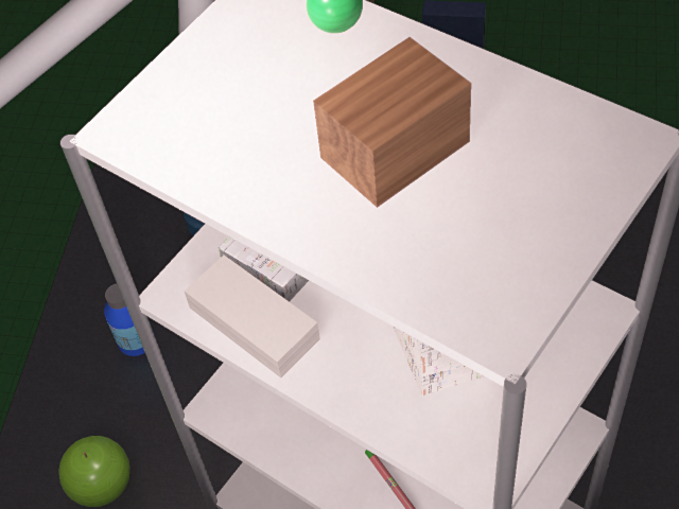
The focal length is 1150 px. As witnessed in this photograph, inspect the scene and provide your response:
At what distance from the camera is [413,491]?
43.95 inches

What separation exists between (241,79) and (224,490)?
655 mm

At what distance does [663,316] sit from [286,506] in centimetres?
53.3

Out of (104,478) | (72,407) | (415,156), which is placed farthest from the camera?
(72,407)

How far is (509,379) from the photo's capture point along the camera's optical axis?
0.694 meters

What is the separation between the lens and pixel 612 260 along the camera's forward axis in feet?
5.011

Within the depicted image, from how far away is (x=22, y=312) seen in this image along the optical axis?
246.9 centimetres

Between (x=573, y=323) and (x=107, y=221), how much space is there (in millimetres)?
391

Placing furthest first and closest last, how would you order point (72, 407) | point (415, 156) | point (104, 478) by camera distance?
point (72, 407), point (104, 478), point (415, 156)

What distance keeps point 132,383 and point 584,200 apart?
33.31 inches

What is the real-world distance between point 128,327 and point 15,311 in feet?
3.685

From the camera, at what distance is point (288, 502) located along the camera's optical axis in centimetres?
134.9

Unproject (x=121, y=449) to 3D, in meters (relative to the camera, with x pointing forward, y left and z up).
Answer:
(1.359, 0.259, -0.231)

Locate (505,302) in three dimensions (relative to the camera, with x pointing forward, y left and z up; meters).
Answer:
(0.726, -0.104, -0.030)

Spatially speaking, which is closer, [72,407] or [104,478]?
[104,478]

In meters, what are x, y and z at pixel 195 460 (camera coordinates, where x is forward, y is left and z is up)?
(1.253, 0.157, -0.225)

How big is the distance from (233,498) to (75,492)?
7.24 inches

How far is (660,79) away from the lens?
2.726 m

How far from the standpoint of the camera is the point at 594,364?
3.083 feet

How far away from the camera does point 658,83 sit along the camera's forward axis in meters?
2.719

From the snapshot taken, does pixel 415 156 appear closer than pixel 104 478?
Yes

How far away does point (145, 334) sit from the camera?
1039 mm
